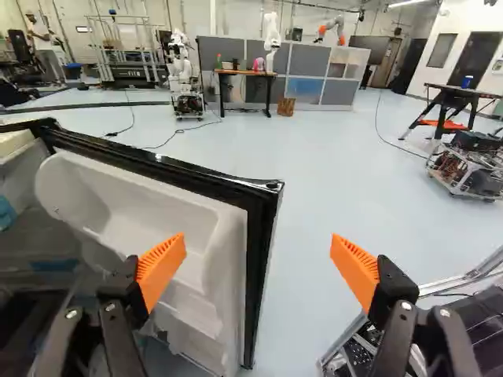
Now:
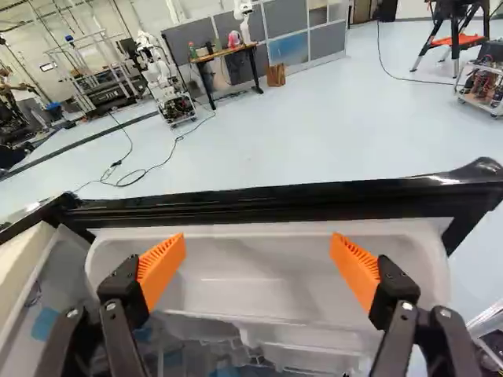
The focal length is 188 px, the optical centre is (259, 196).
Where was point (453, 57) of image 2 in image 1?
[436, 137]
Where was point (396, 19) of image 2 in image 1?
[406, 93]
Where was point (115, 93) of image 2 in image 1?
[137, 74]
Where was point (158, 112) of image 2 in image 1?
[170, 103]
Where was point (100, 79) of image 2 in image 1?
[128, 57]
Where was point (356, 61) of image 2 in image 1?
[358, 117]
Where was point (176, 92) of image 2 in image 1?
[192, 91]
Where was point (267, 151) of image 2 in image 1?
[253, 166]
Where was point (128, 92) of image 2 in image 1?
[150, 76]
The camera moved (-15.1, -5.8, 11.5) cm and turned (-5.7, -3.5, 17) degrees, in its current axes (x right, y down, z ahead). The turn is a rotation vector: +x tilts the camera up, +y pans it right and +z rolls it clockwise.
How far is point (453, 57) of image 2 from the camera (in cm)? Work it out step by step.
Match in image 1: (436, 137)
Lens distortion: too large to triangulate
Depth by eye ≈ 209.2 cm
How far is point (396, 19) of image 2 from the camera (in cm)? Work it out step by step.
Match in image 1: (406, 93)
Lens distortion: too large to triangulate
Depth by eye ≈ 617.9 cm
